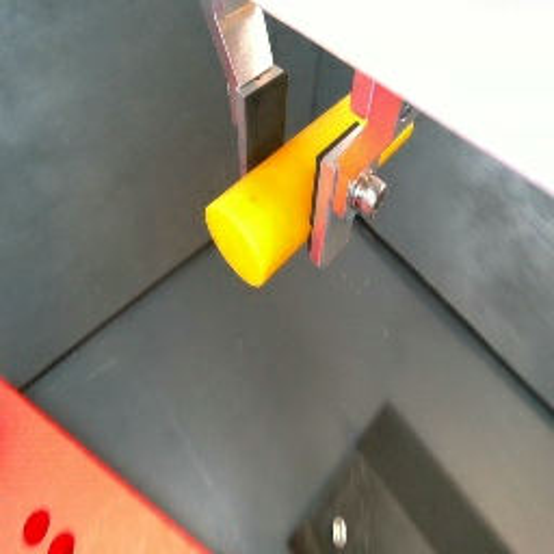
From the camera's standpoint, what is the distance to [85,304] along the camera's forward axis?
0.301 meters

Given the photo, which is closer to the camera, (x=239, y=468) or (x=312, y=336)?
(x=239, y=468)

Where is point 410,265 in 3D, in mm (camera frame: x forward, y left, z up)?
(352, -145, 11)

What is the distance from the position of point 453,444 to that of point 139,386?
10.68 inches

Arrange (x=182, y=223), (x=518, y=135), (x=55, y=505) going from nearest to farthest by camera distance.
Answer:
(x=518, y=135) → (x=55, y=505) → (x=182, y=223)

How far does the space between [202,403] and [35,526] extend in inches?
4.91

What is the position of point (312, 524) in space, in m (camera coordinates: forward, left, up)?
(0.248, -0.031, -0.136)

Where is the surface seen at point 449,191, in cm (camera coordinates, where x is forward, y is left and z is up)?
(33.2, -17.6, 6.5)

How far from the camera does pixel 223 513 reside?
25.5cm

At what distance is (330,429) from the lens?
28.5 cm

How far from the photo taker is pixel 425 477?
0.245 meters

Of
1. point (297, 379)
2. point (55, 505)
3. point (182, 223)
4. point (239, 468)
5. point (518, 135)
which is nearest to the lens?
point (518, 135)

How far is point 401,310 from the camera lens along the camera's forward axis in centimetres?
33.8

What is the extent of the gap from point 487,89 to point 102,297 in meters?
0.315

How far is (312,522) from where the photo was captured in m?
0.249

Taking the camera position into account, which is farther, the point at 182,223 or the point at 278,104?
the point at 182,223

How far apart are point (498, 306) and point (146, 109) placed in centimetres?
35.3

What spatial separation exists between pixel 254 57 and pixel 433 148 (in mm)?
272

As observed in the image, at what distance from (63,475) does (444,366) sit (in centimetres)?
31.4

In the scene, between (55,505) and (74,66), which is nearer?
(55,505)

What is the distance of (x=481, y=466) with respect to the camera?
0.277m

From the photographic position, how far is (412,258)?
0.349 meters

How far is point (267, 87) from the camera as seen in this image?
0.135 metres
